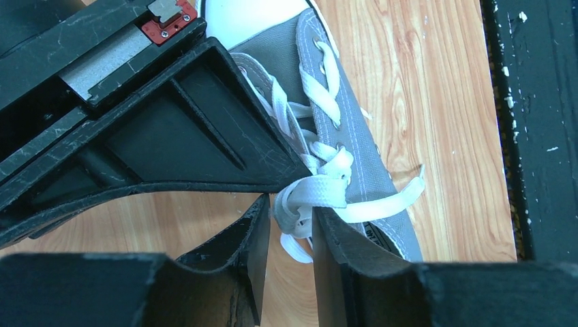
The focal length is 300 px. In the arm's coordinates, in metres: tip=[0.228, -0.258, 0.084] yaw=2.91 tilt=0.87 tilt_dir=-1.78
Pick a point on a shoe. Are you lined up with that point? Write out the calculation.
Shoe: at (273, 34)
Spot straight below the gripper: (291, 200)
Gap right in the image ≈ -0.013 m
Gap up in the image ≈ 0.094 m
Image right, in the arm's axes = (cos(yaw), sin(yaw)) = (cos(2.91), sin(2.91)) = (-0.973, 0.230)
Image up, in the arm's axes = (-sin(yaw), cos(yaw)) = (-0.230, -0.973)
Move = gap right * image right + gap up * image up = -0.013 * (-0.973, 0.230) + 0.094 * (-0.230, -0.973) = (-0.009, -0.094) m
Goal = tip + move = (0.228, -0.258) + (-0.009, -0.094) = (0.219, -0.352) m
Distance to move = sqrt((-0.009)^2 + (-0.094)^2) = 0.094 m
Lined up (within 0.02 m)? 0.094 >= 0.02, so no
